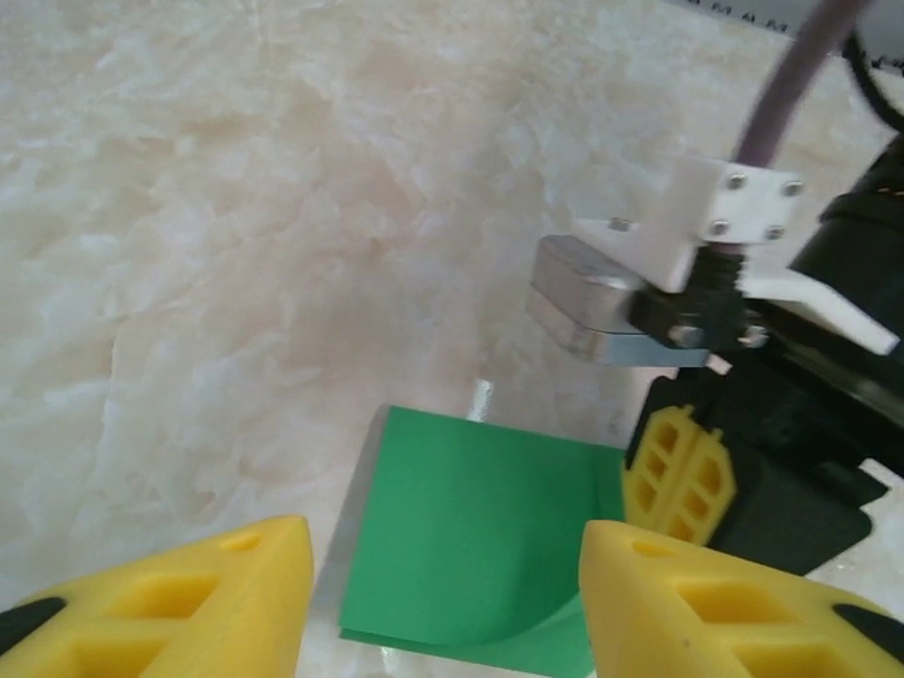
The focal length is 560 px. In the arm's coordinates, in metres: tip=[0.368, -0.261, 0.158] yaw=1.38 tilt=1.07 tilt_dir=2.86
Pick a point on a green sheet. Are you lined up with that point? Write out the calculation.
Green sheet: at (462, 575)
Going straight down, the gripper lands at: (386, 640)
Offset right in the picture ≈ 0.028 m
Offset up in the picture ≈ 0.024 m
Picture right, in the arm's axes = (cos(yaw), sin(yaw)) = (cos(1.38), sin(1.38)) = (0.190, 0.982)
Picture up, in the arm's axes = (-sin(yaw), cos(yaw)) = (-0.982, 0.190)
Move = offset right × picture right + offset up × picture up = 0.028 × (0.190, 0.982) + 0.024 × (-0.982, 0.190) = (-0.018, 0.032) m
Goal = tip + move = (0.368, -0.261) + (-0.018, 0.032) = (0.350, -0.229) m
Length of the move = √((-0.018)² + 0.032²) = 0.037 m
Lined up (within 0.02 m)? 0.037 ≥ 0.02, so no
